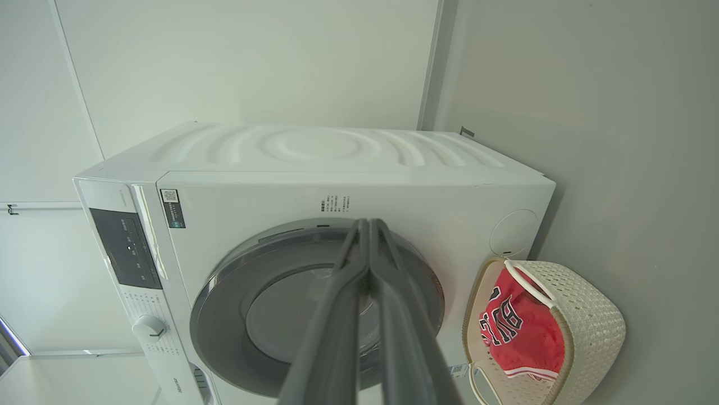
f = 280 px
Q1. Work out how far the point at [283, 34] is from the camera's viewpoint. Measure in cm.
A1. about 73.1 cm

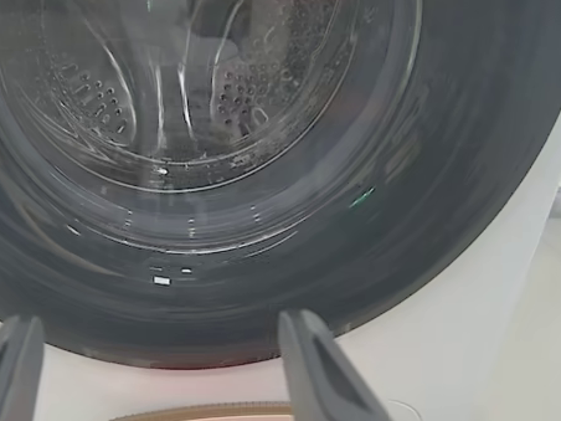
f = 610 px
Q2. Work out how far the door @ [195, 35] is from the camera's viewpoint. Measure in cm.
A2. about 43.6 cm

